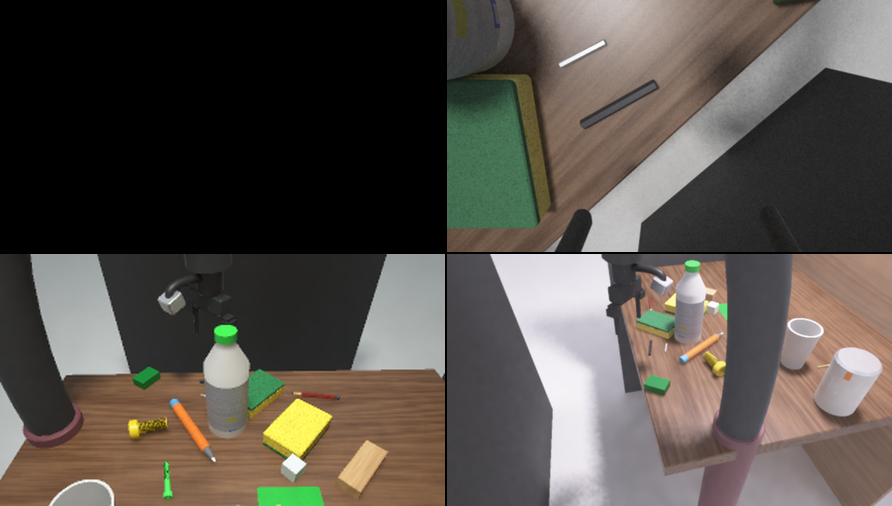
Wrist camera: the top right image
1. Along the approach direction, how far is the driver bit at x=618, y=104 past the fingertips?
approximately 6.4 cm
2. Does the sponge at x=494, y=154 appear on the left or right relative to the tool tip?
left
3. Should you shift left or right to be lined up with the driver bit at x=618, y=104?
left
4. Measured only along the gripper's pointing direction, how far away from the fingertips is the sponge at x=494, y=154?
approximately 4.3 cm
